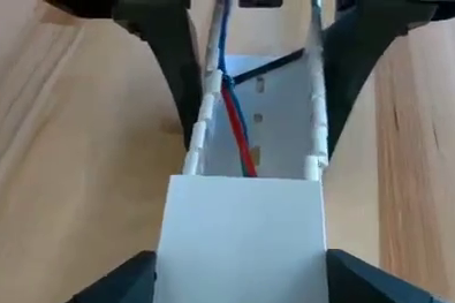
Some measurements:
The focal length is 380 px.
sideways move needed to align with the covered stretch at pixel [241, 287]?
left 4 millimetres
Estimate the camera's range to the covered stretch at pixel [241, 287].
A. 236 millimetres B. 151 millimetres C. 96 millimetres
C.
